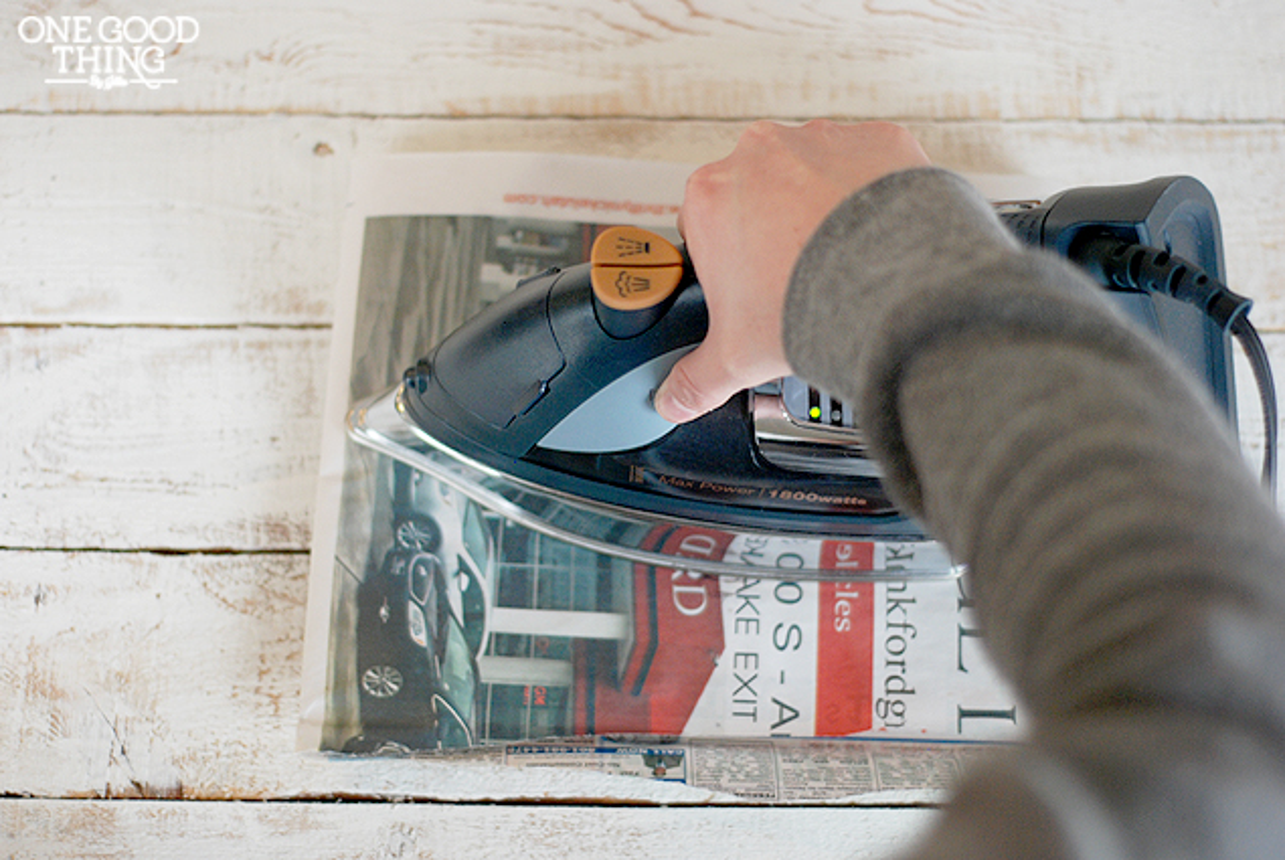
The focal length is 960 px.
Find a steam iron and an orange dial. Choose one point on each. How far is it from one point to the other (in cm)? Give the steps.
Steam iron: pixel (761, 446), depth ≈ 33.4 cm
Orange dial: pixel (634, 268), depth ≈ 27.5 cm
Difference in the image plane ≈ 6.8 cm
Depth difference = 33.4 − 27.5 = 5.9 cm
Distance = √(difference in the image plane² + depth difference²) = √(6.8² + 5.9²) = 9.0 cm
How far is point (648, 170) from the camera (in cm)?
44.8
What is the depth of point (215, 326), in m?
0.43
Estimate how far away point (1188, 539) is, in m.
0.16
